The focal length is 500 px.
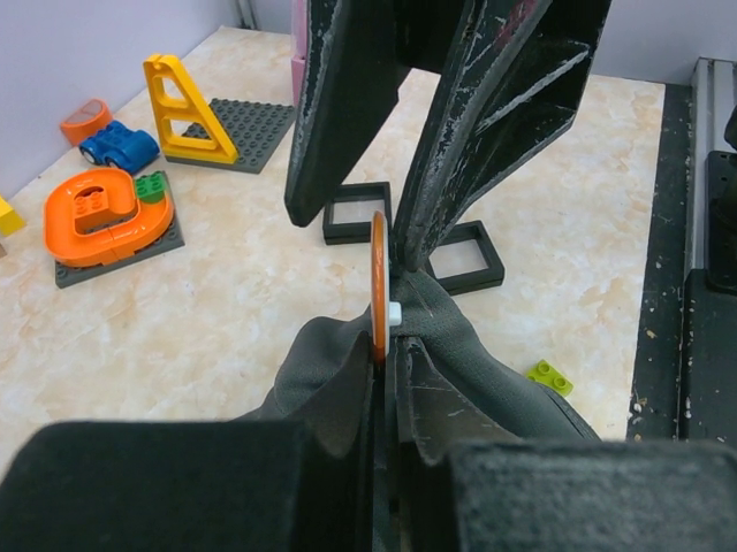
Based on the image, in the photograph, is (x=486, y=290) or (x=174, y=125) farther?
(x=174, y=125)

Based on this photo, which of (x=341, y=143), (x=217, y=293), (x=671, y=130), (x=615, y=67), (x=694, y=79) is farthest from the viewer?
(x=615, y=67)

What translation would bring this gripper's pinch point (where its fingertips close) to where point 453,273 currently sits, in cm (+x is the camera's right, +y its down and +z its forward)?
(7.4, -2.2, 31.9)

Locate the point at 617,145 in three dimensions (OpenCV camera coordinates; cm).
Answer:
(29.1, -15.3, 56.7)

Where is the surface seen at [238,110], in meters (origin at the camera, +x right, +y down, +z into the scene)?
(-0.173, -0.221, 0.671)

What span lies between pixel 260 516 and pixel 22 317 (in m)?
0.568

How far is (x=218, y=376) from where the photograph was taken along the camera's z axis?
1.409 feet

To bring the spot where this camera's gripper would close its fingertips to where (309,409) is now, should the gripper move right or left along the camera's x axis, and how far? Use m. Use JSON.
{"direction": "left", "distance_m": 0.017}

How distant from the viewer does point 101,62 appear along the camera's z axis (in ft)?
2.247

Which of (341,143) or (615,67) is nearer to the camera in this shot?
(341,143)

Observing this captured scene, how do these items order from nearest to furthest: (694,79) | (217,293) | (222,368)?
(222,368), (217,293), (694,79)

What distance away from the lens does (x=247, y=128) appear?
0.645 meters

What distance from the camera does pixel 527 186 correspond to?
1.760 ft

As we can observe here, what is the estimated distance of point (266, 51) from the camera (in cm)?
79.2

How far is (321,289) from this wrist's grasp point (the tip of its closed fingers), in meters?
0.332

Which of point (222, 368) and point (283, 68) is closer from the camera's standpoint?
point (222, 368)

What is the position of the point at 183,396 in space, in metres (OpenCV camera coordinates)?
(-0.154, 0.101, 0.421)

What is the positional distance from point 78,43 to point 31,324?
15.21 inches

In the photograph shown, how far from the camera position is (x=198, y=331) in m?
0.461

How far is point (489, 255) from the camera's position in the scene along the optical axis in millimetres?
462

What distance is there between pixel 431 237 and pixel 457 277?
1.057 ft

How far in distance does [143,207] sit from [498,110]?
0.498 meters

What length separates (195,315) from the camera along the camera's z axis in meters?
0.473

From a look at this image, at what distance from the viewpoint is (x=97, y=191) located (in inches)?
22.26

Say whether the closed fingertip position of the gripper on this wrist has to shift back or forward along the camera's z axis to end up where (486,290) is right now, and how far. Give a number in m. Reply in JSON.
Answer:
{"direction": "forward", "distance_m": 0.308}

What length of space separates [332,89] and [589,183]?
481 millimetres

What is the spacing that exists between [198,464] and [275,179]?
1.885 ft
